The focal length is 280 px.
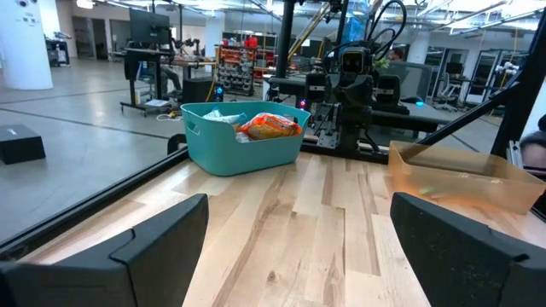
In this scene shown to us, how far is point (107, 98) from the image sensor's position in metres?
5.074

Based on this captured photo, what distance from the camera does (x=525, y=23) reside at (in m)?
4.188

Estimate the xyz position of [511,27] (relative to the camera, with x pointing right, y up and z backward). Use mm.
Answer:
(3655, 1991, -4243)

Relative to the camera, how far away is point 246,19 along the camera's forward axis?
4790 mm

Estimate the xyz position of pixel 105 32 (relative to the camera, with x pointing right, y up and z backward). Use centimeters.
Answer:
(-330.6, 240.0, -532.4)

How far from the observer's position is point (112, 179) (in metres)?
2.339

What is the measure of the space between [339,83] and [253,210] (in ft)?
1.045

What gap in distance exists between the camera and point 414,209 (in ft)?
0.301

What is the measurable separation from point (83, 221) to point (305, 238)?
0.313 m

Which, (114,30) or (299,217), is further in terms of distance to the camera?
(114,30)

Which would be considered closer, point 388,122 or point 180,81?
point 388,122

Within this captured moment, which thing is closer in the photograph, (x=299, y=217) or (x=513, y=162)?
(x=299, y=217)

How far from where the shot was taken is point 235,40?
15.629 feet

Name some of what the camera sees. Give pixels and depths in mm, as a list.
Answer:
- orange packet [271,126]: 588 mm

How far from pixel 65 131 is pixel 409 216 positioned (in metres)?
4.128

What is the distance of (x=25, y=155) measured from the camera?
249.4cm

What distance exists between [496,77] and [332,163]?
497.2cm

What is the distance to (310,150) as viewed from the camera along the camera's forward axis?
763mm
